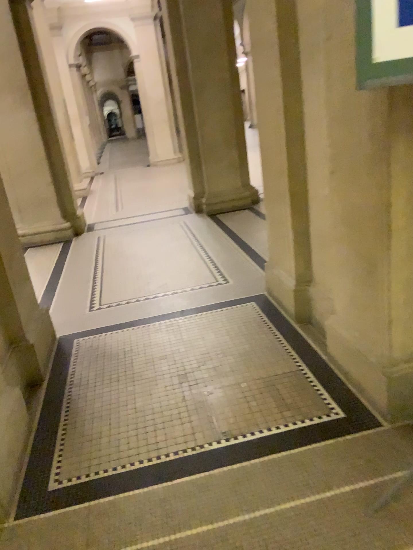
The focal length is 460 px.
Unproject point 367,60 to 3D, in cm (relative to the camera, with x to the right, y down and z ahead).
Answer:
(45, -59, 128)

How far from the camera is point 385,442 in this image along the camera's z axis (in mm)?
1919

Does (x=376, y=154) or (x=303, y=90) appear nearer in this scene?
(x=376, y=154)

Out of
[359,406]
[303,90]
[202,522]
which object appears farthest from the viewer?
[303,90]

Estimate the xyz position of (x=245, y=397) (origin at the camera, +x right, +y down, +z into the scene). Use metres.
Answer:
(0.21, 0.67, 2.36)

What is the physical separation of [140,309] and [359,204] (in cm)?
214

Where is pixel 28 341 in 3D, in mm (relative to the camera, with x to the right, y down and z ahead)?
(-1081, 443, 2775)

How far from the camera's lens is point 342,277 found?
2289mm

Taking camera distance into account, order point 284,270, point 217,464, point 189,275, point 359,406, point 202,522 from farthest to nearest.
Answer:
point 189,275, point 284,270, point 359,406, point 217,464, point 202,522

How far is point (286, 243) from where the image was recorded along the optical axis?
3.12 m

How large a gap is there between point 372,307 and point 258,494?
0.91 m

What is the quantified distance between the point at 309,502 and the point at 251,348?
3.97 feet

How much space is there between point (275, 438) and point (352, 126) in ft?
4.56

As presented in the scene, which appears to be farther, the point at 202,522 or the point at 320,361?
the point at 320,361

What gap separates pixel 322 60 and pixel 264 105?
2.34ft

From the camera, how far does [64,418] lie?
2.39 m

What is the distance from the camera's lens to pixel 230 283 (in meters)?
3.92

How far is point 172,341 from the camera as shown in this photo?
3.06 m

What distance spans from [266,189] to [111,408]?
66.3 inches

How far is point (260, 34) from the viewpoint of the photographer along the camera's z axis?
276 centimetres

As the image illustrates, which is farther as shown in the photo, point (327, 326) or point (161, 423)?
point (327, 326)

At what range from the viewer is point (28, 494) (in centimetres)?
192

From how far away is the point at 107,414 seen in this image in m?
2.37
